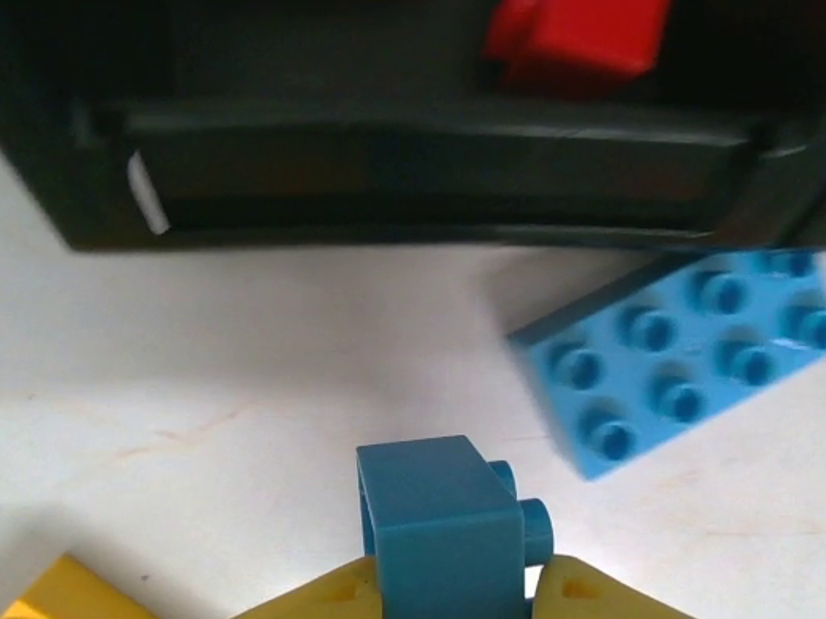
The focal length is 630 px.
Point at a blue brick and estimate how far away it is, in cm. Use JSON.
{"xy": [438, 532], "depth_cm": 7.8}
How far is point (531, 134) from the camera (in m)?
0.091
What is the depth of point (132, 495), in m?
0.134
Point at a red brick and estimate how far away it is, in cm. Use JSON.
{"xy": [577, 24], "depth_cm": 9.8}
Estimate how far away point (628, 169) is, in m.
0.096
